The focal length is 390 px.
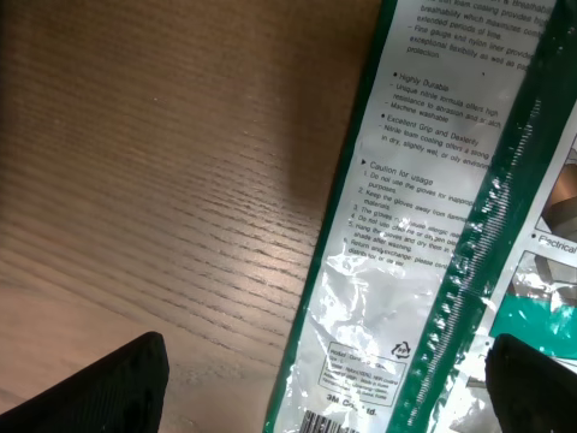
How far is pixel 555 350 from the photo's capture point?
145mm

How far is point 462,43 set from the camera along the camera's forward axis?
12.9cm

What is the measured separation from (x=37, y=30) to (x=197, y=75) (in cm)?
7.0

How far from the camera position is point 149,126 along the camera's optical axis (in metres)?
0.169

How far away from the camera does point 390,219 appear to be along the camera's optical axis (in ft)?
0.491

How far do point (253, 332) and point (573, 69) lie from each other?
164mm

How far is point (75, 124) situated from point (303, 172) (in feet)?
0.331

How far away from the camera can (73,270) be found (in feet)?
0.633

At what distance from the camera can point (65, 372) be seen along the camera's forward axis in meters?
0.209

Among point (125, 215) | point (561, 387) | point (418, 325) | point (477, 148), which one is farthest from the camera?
point (125, 215)

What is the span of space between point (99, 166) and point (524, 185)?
174 mm

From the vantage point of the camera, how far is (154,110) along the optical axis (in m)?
0.167

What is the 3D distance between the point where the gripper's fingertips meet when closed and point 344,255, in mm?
67

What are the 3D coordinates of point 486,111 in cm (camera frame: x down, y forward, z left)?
(-3.7, 13.2, -7.0)

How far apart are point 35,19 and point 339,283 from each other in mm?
165

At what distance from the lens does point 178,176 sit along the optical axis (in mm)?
172

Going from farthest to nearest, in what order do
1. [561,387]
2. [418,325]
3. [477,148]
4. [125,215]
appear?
1. [125,215]
2. [418,325]
3. [477,148]
4. [561,387]

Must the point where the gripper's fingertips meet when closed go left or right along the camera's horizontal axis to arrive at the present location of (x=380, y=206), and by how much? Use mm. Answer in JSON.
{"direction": "right", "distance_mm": 28}

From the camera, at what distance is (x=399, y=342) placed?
160 mm

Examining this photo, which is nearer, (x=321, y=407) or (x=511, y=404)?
(x=511, y=404)

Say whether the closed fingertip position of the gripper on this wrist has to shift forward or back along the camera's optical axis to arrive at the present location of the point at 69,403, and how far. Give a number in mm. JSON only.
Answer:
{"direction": "back", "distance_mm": 26}

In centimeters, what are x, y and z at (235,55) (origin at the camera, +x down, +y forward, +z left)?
(-6.3, 15.6, 2.1)

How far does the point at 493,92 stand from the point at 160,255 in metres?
0.152

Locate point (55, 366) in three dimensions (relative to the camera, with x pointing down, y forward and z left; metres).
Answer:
(0.077, 0.209, 0.118)

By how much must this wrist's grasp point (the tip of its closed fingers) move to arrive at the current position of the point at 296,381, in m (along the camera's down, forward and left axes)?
(0.040, 0.080, 0.004)

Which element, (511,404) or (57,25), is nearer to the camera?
(511,404)
